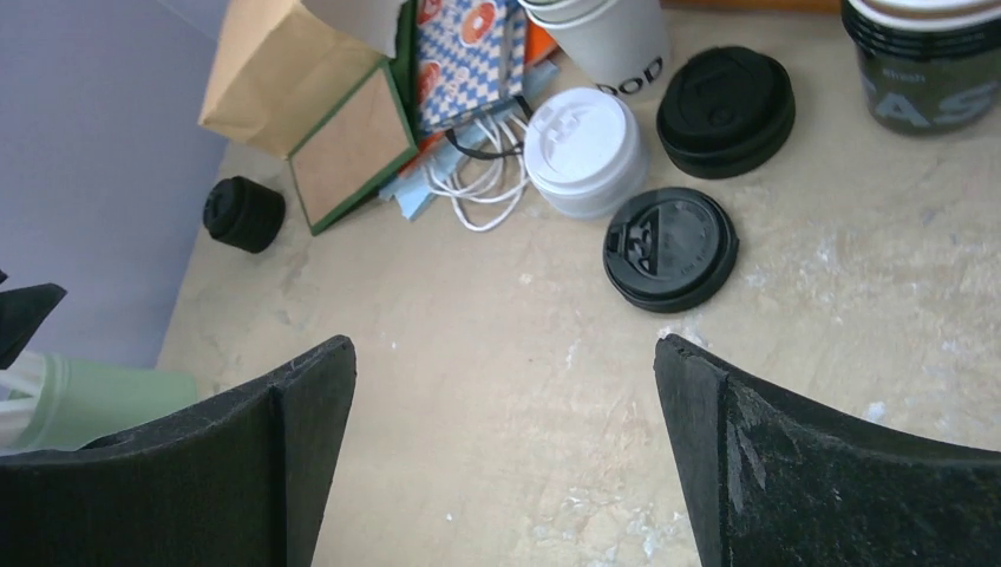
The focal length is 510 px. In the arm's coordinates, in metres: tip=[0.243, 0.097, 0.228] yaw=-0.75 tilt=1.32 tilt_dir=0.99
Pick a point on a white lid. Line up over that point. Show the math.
White lid: pixel (584, 148)
Where the gripper would land: (704, 423)
Gap right in the image ≈ -0.045 m
Gap up in the image ≈ 0.195 m
Image right, in the arm's axes = (cos(yaw), sin(yaw)) = (cos(-0.75), sin(-0.75)) = (0.732, -0.682)
Image up, in the arm's axes = (-sin(yaw), cos(yaw)) = (0.682, 0.732)
Move = gap right × image right + gap up × image up = -0.045 × (0.732, -0.682) + 0.195 × (0.682, 0.732) = (0.100, 0.173) m
Goal = tip + move = (0.243, 0.097) + (0.100, 0.173) = (0.343, 0.270) m
Distance to move = √(0.100² + 0.173²) = 0.200 m
Lined up already (within 0.02 m)? 0.200 ≥ 0.02, so no
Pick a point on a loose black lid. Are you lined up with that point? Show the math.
Loose black lid: pixel (669, 248)
Where the gripper would land: (704, 423)
Gap right in the image ≈ -0.002 m
Gap up in the image ≈ 0.113 m
Image right, in the arm's axes = (cos(yaw), sin(yaw)) = (cos(-0.75), sin(-0.75)) = (0.732, -0.682)
Image up, in the arm's axes = (-sin(yaw), cos(yaw)) = (0.682, 0.732)
Move = gap right × image right + gap up × image up = -0.002 × (0.732, -0.682) + 0.113 × (0.682, 0.732) = (0.076, 0.084) m
Goal = tip + move = (0.243, 0.097) + (0.076, 0.084) = (0.319, 0.181) m
Distance to move = √(0.076² + 0.084²) = 0.113 m
Lined up (within 0.02 m)? 0.113 ≥ 0.02, so no
